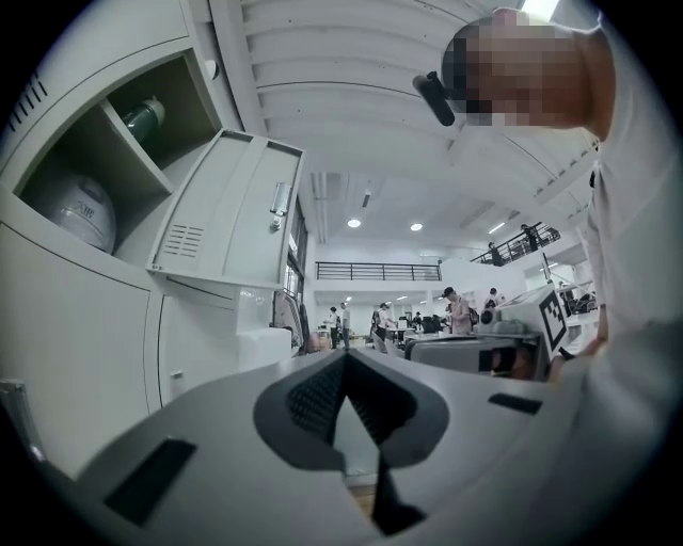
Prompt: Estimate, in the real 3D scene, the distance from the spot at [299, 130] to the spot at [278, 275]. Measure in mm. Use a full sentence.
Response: In the real scene, the spot at [299, 130] and the spot at [278, 275] are separated by 1554 millimeters, point to point.

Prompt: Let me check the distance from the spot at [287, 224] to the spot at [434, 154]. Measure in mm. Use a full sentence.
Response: The straight-line distance between the spot at [287, 224] and the spot at [434, 154] is 1786 millimeters.

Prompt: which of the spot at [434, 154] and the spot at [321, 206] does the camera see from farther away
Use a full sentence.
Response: When the spot at [434, 154] and the spot at [321, 206] are compared by camera distance, the farther is the spot at [321, 206].

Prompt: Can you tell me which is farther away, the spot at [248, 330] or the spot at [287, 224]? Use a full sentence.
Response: Measured from the camera, the farther of the spot at [248, 330] and the spot at [287, 224] is the spot at [248, 330].

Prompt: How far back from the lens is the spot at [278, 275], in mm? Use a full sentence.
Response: The spot at [278, 275] has a depth from the camera of 301 millimeters.

